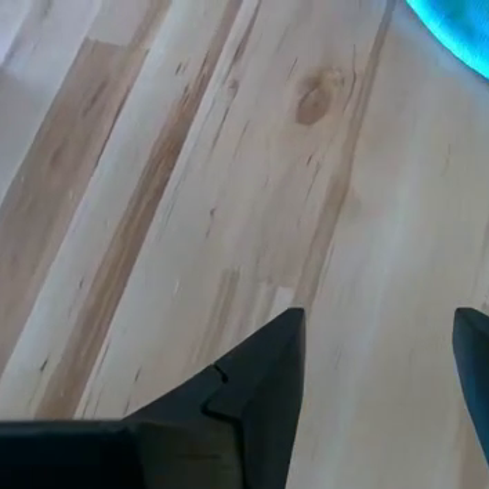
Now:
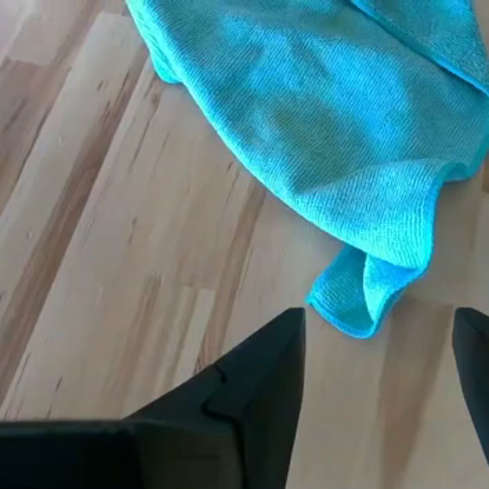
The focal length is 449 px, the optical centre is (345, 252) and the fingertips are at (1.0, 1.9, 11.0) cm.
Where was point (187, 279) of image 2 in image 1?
[265, 275]
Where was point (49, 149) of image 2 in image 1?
[127, 134]
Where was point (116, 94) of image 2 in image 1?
[195, 78]
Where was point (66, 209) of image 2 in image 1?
[144, 197]
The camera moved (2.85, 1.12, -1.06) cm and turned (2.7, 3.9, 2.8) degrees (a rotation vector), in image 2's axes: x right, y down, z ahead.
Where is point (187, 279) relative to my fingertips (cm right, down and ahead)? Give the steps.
Same point in image 1: (265, 275)
Lens distortion: small
Without the rotation = (265, 275) rotated by (-2.7, -3.9, -2.8) degrees = (234, 301)
Disparity in x = 234 - 187 = 47 px
Pixels from centre = 234 - 345 = -111 px
Depth = (focal length * move right - pixels from centre * move ahead) / disparity = (449 * 2.85 - (-111) * (-1.06)) / 47 = (1279.65 - 117.66) / 47 = 1161.99 / 47 = 24.7 cm
Right of the camera = (x - centre x) * depth / focal length = (187 - 345) * 24.7 / 449 = -8.7 cm
Down from the camera = (y - centre y) * depth / focal length = (279 - 252) * 24.7 / 449 = 1.5 cm
From the fingertips = (right, down, depth) - fingertips = (-8.7, 1.5, 24.7) - (1.0, 1.9, 11.0) = (-9.7, -0.4, 13.7) cm
Between the fingers? no
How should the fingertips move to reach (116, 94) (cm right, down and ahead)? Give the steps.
Same point in image 1: (195, 78)
Lens distortion: small
Without the rotation = (195, 78) rotated by (-2.7, -3.9, -2.8) degrees = (155, 106)
Disparity in x = 155 - 116 = 39 px
Pixels from centre = 155 - 345 = -190 px
Depth = (focal length * move right - pixels from centre * move ahead) / disparity = (449 * 2.85 - (-190) * (-1.06)) / 39 = (1279.65 - 201.4) / 39 = 1078.25 / 39 = 27.6 cm
Right of the camera ≈ -14.2 cm
Down from the camera ≈ -9.8 cm
From the fingertips = (right, down, depth) - fingertips = (-14.2, -9.8, 27.6) - (1.0, 1.9, 11.0) = (-15.2, -11.7, 16.6) cm
Between the fingers? no
